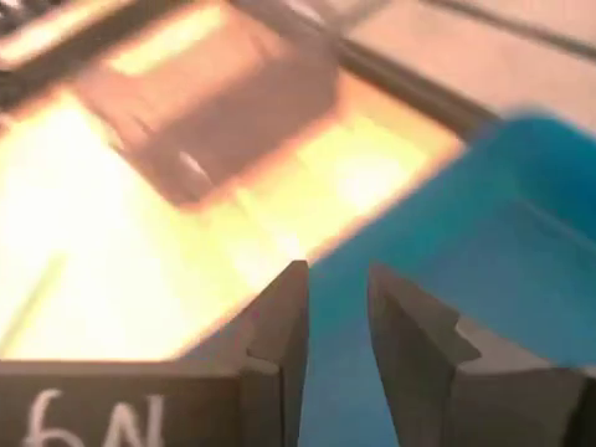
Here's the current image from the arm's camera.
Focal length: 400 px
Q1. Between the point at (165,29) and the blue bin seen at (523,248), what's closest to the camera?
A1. the blue bin seen at (523,248)

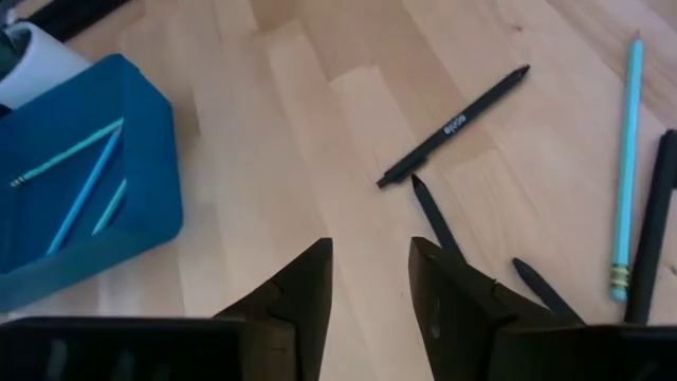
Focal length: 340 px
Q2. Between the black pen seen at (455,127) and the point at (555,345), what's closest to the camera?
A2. the point at (555,345)

